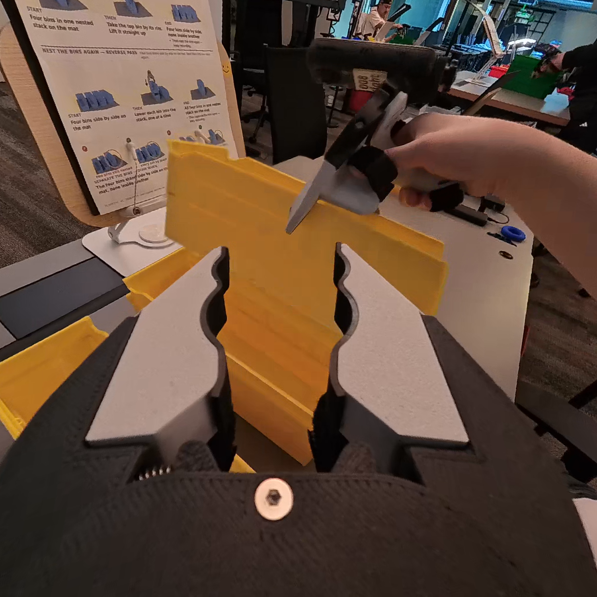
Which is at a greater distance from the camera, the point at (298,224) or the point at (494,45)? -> point at (494,45)
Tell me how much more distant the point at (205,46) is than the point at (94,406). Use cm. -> 40.9
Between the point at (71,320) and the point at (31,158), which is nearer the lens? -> point at (71,320)
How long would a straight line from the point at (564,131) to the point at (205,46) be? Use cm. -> 222.6
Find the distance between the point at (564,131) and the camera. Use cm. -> 184.4
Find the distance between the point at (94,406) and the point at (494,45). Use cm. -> 249.5
